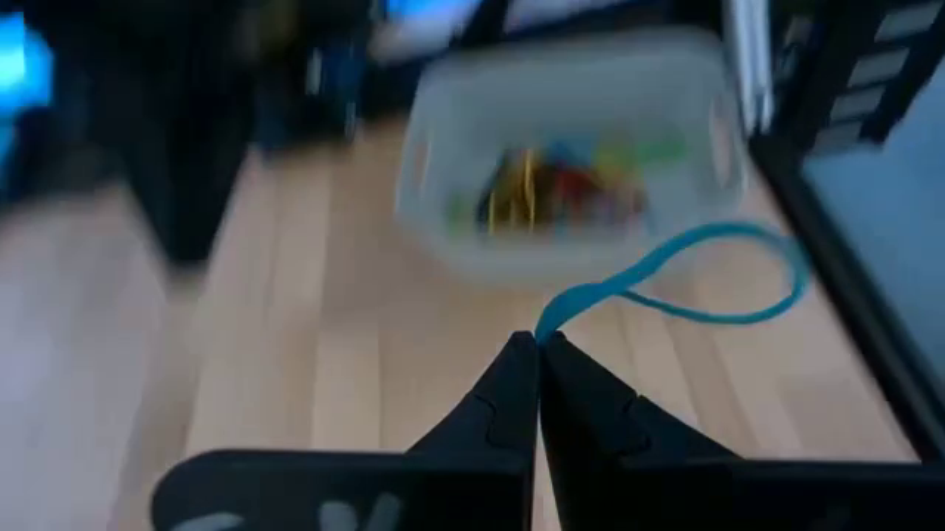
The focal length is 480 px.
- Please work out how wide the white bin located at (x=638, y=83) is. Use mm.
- Approx. 198 mm.
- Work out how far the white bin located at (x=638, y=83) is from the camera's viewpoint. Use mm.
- Approx. 335 mm.
